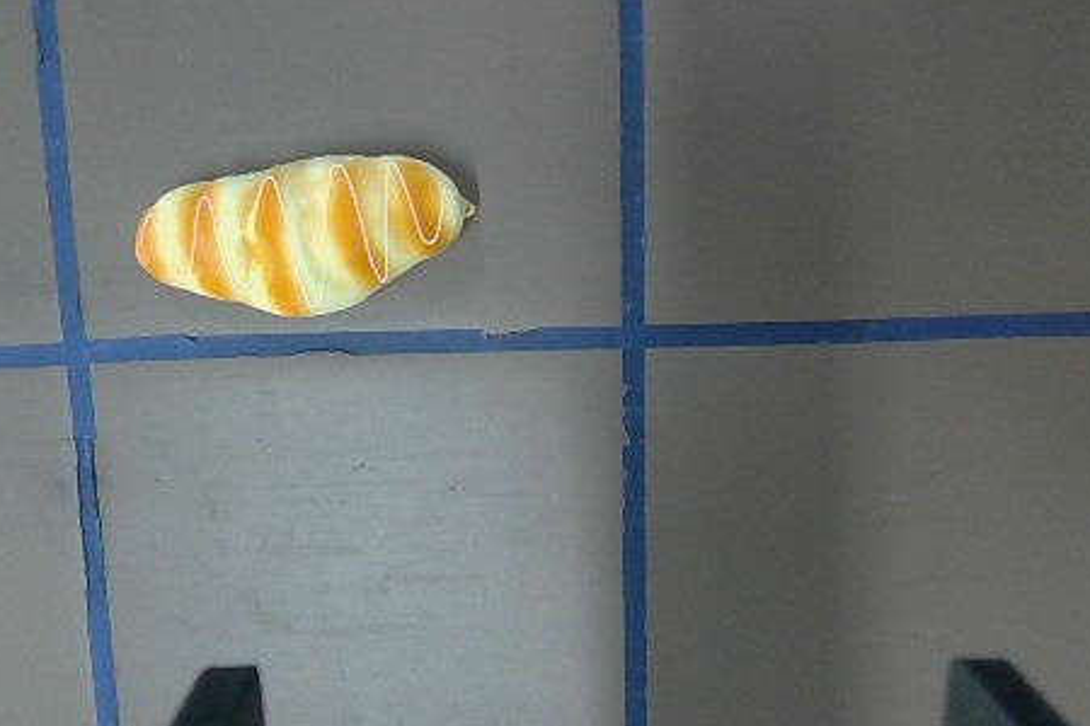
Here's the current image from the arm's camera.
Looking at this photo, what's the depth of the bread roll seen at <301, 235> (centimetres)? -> Depth: 44.0 centimetres.
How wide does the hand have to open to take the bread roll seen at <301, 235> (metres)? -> About 0.062 metres across.
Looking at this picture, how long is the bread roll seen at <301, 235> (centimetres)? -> Approximately 13.4 centimetres.
